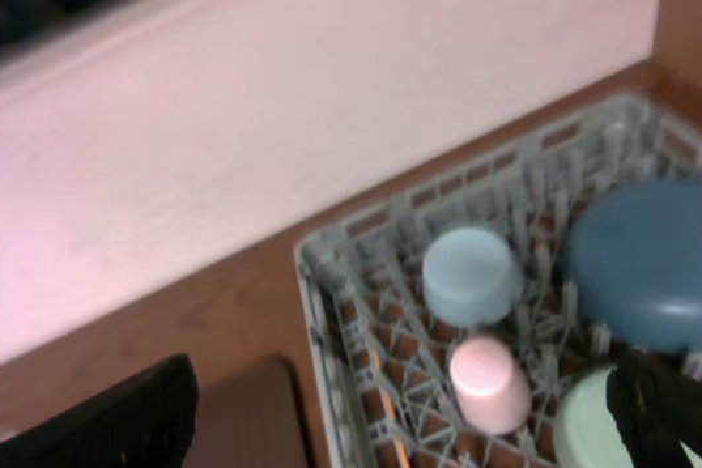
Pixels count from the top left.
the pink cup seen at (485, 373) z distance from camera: 374 millimetres
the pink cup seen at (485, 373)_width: 64 millimetres
